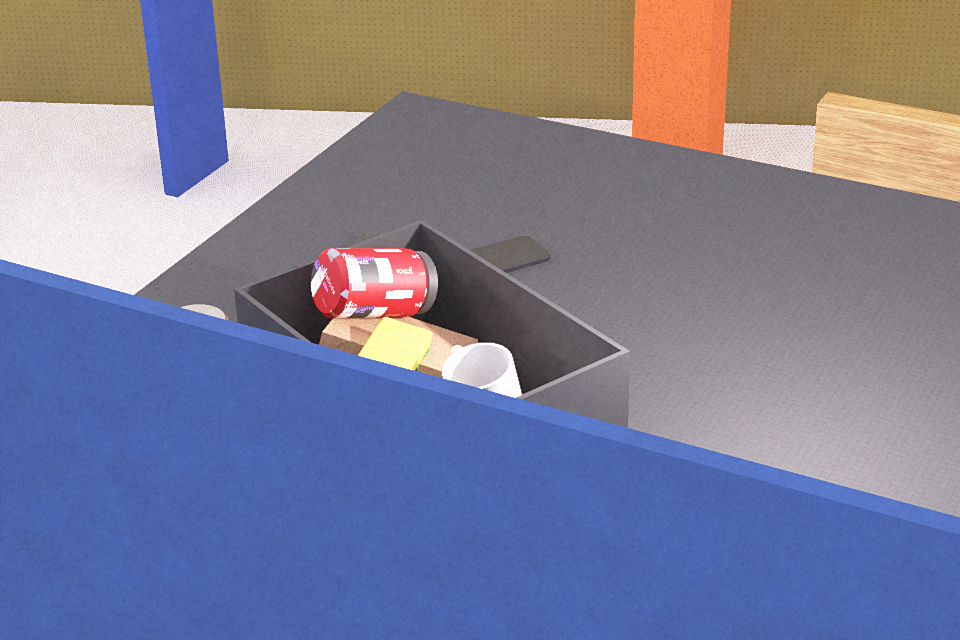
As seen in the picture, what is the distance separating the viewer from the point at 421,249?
219.3 centimetres

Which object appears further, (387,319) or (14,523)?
(387,319)

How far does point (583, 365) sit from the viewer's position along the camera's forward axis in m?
1.990

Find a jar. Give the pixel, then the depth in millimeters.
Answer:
(373,283), 2034 millimeters

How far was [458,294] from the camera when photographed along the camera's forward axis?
215.7 centimetres

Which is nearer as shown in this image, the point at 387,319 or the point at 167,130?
the point at 387,319

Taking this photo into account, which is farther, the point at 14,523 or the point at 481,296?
the point at 481,296

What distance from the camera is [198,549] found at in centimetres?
171.2

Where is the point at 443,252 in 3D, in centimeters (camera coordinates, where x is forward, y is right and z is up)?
(215.3, -4.3, 8.0)

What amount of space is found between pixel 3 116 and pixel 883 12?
2263mm

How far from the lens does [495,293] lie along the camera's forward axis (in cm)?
208.8

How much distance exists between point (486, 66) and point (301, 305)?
101.90 inches

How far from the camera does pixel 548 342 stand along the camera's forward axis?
203.2 centimetres

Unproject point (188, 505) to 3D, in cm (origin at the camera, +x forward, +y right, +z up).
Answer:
(168.8, -27.1, -17.2)

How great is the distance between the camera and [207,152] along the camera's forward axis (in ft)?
14.417

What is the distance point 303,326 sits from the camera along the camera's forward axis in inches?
83.78

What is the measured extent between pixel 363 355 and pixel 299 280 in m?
0.179

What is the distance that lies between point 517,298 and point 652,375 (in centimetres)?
23.3
